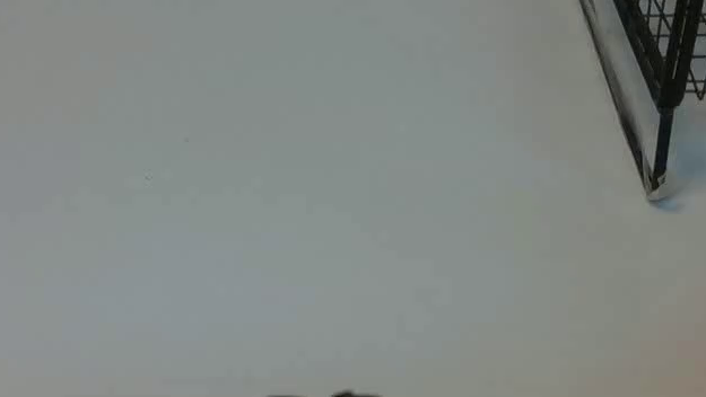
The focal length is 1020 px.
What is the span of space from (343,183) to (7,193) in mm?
137

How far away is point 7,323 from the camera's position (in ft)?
1.16

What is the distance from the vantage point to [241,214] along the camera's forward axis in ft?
1.28

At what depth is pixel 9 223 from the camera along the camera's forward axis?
15.49 inches

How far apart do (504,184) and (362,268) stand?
7.0cm

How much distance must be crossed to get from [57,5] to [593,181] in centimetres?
29.5

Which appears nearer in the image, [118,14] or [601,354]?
[601,354]

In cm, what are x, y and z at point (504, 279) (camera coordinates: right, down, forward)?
(5.2, 2.8, 35.4)

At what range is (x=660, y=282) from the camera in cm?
34.9

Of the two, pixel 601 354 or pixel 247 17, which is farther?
pixel 247 17

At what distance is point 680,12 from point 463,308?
0.12 meters

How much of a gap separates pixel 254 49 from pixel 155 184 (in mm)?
103

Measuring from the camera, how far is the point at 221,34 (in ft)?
1.62

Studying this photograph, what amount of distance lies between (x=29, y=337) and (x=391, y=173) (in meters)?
0.15

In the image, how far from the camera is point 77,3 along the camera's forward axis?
1.723 feet

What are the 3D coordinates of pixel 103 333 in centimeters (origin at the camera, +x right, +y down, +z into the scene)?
(-8.6, 4.6, 34.6)

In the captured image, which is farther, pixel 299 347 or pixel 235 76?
pixel 235 76

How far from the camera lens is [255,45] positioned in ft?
1.58

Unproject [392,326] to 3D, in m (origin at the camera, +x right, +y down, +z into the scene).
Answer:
(0.013, 0.043, 0.340)

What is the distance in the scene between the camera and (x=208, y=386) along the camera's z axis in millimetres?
325

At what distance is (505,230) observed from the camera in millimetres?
374
